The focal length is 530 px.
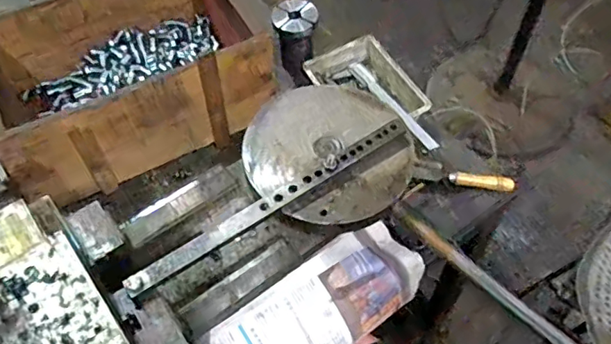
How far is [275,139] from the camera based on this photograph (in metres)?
0.60

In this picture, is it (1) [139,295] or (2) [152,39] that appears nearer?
(1) [139,295]

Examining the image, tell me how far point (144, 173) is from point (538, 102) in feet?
4.60

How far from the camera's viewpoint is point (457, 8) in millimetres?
2045

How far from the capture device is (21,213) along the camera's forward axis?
1.768ft

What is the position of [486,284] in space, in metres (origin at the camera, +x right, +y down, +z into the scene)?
(0.174, 0.108, 0.513)

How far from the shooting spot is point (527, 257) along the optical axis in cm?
147.7

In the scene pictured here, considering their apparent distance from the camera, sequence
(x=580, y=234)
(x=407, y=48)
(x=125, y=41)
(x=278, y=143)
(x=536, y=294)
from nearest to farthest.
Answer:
1. (x=278, y=143)
2. (x=536, y=294)
3. (x=125, y=41)
4. (x=580, y=234)
5. (x=407, y=48)

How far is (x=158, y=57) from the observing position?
2.621 ft

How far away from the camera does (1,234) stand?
20.87 inches

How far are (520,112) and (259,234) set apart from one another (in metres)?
1.39

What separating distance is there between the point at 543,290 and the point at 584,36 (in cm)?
157.9

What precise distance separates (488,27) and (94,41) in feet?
5.11

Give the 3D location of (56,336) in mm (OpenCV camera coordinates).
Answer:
(-199, 131, 427)

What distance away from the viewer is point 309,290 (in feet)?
2.02

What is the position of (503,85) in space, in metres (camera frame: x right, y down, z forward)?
(0.641, -0.280, 1.729)

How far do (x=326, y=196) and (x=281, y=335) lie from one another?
169 millimetres

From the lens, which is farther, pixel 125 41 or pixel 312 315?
pixel 125 41

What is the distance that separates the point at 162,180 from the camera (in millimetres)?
753

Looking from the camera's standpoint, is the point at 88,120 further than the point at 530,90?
No

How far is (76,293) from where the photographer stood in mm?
447

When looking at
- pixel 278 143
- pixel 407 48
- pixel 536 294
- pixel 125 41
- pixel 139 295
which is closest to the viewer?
pixel 139 295

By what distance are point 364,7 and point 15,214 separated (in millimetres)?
2000
